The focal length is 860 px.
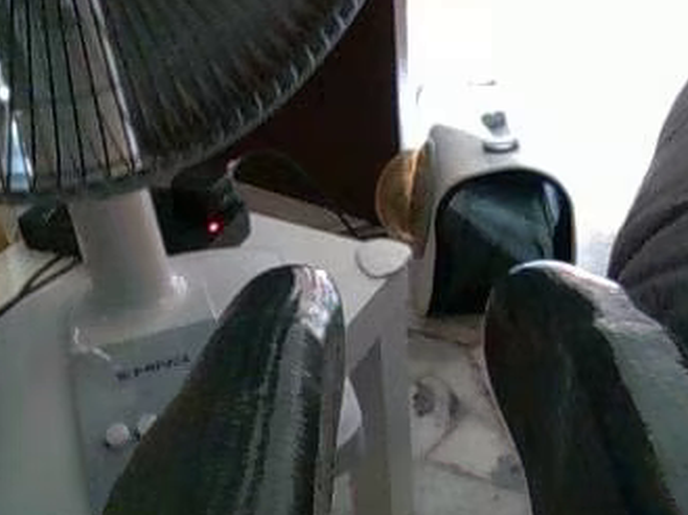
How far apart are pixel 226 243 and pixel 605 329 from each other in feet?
2.266

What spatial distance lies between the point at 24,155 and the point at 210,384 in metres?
0.344

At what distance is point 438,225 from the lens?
111.0 centimetres

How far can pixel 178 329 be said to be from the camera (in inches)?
23.17

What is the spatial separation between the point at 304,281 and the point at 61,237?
74.3cm

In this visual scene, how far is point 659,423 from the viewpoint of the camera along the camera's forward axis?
0.215 feet

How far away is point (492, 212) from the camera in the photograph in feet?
3.605

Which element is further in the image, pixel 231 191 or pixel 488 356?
pixel 231 191

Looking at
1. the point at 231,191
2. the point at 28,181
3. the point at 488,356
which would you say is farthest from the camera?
the point at 231,191

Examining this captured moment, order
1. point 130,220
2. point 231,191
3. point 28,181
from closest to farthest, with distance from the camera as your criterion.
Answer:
point 28,181 → point 130,220 → point 231,191

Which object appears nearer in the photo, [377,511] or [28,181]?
[28,181]

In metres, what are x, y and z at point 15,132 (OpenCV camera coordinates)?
(-0.145, -0.055, 0.378)

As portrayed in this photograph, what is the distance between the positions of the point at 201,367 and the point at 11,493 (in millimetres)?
484

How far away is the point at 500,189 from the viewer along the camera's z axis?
110.1cm

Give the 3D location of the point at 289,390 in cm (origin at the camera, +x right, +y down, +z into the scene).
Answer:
(-0.5, 1.1, 7.3)

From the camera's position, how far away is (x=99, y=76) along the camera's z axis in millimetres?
375

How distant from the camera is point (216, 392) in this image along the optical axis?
7.3 centimetres

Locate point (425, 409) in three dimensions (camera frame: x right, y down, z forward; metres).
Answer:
(0.105, 0.193, 1.084)

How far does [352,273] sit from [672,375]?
663mm

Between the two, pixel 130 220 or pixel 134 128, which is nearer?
pixel 134 128

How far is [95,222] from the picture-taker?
566 mm

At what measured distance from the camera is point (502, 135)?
3.684 feet

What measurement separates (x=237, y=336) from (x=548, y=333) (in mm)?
31
